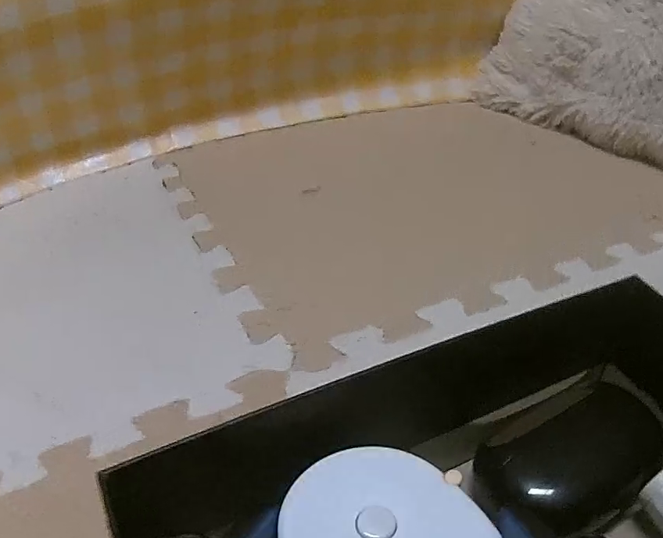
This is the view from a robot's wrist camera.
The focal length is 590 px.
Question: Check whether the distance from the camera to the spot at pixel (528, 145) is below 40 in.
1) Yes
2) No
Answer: 1)

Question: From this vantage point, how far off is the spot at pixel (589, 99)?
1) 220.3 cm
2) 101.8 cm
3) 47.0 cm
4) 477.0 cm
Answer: 3)

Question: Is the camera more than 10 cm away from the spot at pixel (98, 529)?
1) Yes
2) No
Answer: 1)

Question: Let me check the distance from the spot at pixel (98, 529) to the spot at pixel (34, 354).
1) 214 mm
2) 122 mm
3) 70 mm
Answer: 2)

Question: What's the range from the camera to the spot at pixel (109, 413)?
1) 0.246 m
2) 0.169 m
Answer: 1)

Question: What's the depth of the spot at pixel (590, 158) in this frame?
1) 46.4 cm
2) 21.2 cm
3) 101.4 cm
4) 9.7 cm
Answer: 1)

